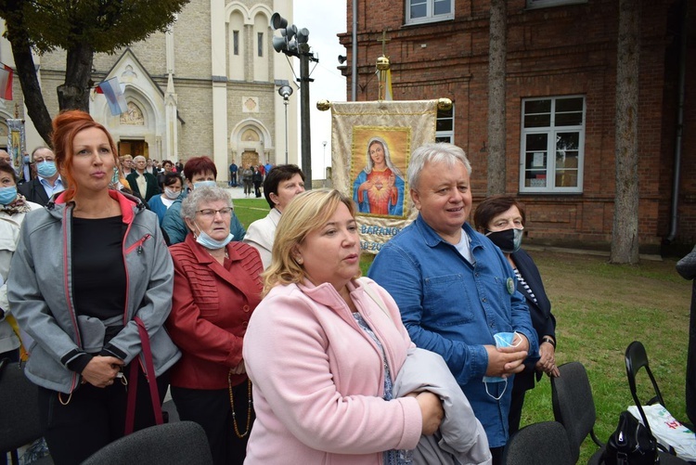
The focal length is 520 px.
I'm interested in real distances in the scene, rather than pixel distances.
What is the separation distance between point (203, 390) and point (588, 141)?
38.9 feet

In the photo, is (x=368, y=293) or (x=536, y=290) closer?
(x=368, y=293)

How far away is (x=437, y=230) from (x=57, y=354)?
1.85 m

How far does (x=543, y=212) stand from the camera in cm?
1296

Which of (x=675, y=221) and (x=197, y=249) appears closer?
(x=197, y=249)

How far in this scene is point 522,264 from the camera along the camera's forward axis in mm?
3211

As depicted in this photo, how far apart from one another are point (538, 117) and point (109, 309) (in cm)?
1256

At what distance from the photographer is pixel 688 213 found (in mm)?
12031

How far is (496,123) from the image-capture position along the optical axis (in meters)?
11.5

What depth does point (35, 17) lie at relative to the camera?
373 inches

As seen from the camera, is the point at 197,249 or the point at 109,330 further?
the point at 197,249

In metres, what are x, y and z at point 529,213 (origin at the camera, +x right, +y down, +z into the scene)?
(4.55, -0.47, 13.16)

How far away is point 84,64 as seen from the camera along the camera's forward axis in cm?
1029

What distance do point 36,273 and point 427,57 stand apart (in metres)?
13.1

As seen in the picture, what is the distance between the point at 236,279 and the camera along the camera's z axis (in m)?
3.00

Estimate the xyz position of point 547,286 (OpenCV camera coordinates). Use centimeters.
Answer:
(329, 89, 866)

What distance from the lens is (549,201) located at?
506 inches

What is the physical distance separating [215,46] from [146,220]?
1438 inches

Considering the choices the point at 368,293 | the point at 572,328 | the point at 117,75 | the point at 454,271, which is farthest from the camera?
the point at 117,75

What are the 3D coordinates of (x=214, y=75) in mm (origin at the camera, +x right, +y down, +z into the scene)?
(-9235, -10877, 36375)

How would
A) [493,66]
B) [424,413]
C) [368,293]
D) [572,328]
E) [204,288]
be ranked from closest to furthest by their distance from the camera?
[424,413] → [368,293] → [204,288] → [572,328] → [493,66]

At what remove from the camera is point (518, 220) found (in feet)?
10.6

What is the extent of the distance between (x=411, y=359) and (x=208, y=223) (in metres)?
1.72
